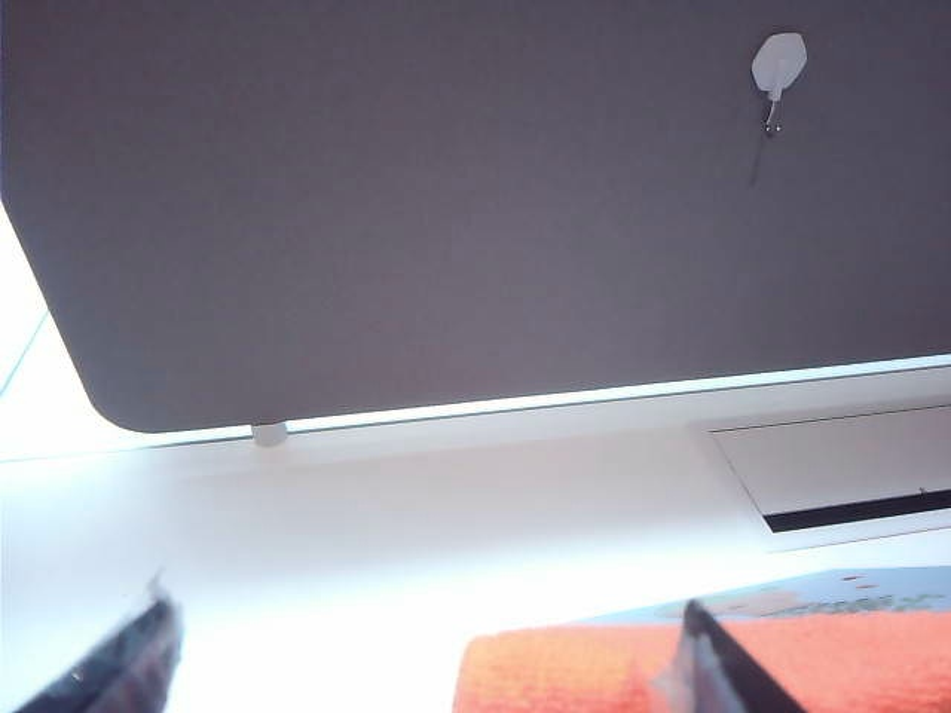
The straight-line distance between the gripper tips and the white hook at (777, 64) is 37.9 centimeters.
